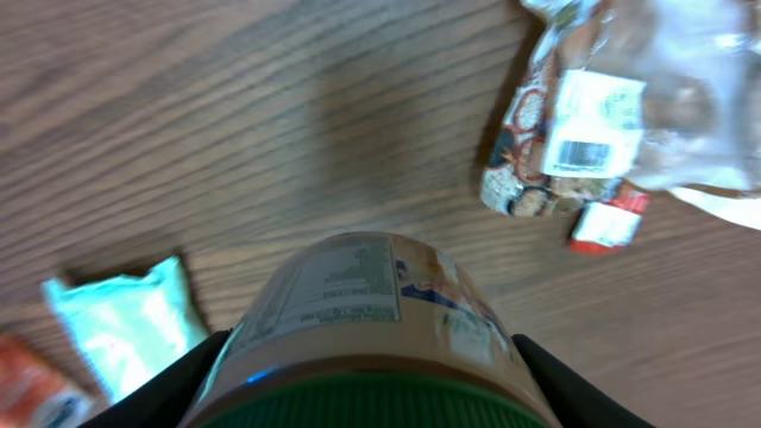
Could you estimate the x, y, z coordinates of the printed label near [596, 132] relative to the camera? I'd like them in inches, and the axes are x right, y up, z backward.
4.0, 1.5, -7.1
